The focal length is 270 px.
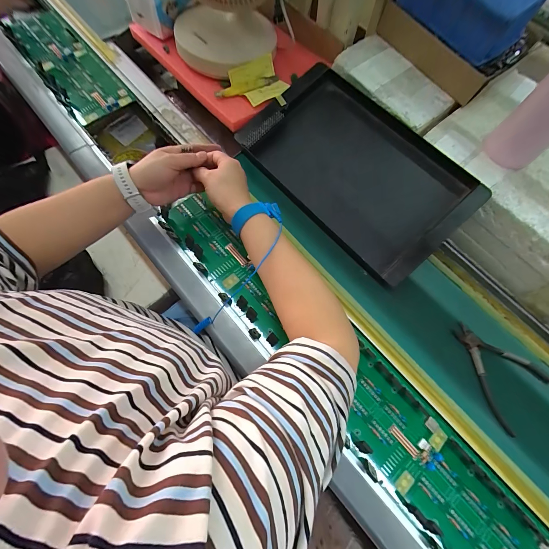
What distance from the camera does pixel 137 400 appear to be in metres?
0.19

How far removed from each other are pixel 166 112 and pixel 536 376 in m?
0.76

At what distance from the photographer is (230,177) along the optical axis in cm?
34.3

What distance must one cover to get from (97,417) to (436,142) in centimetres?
59.0

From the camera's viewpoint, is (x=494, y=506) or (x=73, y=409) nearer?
(x=73, y=409)

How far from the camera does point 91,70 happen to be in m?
0.54

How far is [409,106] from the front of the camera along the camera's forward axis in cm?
48.0

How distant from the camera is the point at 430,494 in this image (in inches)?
13.40

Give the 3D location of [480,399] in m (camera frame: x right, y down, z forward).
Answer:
(0.293, 0.178, 0.381)

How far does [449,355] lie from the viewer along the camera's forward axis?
1.313 feet

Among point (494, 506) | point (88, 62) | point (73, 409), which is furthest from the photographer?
point (88, 62)

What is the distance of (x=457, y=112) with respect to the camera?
0.49 m

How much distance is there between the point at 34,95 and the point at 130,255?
0.34 meters

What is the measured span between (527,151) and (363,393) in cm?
46.0

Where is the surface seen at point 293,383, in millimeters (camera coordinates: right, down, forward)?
(16, 92, 226)

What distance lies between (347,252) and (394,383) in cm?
20.6

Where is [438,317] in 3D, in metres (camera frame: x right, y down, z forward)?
(0.253, 0.067, 0.412)

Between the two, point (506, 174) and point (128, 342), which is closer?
point (128, 342)

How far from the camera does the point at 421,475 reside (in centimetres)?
34.7

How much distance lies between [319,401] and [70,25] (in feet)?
2.81

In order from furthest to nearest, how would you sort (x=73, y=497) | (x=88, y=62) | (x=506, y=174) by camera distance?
1. (x=88, y=62)
2. (x=506, y=174)
3. (x=73, y=497)

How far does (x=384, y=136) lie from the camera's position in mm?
470

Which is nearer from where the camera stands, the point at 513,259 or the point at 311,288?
the point at 311,288
